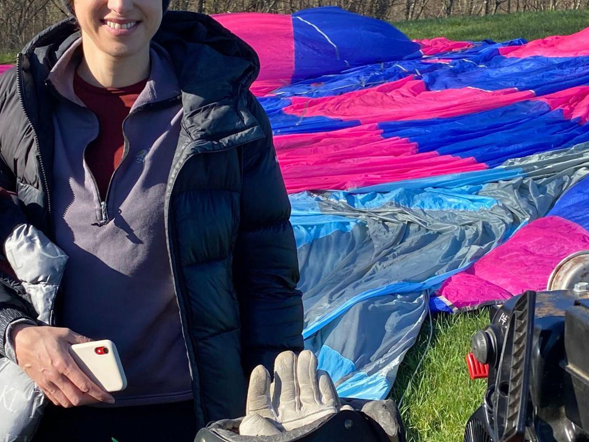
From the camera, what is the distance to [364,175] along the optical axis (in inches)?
220

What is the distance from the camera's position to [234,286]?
2.04m

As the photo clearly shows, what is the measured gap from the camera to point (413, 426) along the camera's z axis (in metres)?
3.14

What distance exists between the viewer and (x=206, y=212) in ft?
6.24

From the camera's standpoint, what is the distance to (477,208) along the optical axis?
4.97 meters

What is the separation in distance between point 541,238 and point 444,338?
0.76 m

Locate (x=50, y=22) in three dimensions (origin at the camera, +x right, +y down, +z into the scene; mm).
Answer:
(-4599, -3751, 18149)

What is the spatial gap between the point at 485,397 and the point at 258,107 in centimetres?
103

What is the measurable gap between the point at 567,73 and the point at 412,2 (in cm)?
1456

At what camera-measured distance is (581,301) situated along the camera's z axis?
100cm

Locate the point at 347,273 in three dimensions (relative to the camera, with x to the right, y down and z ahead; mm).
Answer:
(236, 230, 4218)

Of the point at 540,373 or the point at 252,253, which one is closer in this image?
the point at 540,373

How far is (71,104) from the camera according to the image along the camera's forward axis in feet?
6.45

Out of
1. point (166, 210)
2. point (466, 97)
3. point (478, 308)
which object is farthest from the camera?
point (466, 97)

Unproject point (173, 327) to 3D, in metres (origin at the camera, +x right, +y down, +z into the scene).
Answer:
(-0.25, 0.22, 1.96)

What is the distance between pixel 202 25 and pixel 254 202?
1.41ft

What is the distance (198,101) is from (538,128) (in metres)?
4.66

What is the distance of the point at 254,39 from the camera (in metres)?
9.09

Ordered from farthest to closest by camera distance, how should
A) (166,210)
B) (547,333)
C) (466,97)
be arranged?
(466,97)
(166,210)
(547,333)

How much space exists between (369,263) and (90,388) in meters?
2.76

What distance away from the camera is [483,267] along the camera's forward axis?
13.3ft

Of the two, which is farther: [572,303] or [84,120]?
[84,120]

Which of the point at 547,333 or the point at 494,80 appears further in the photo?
the point at 494,80
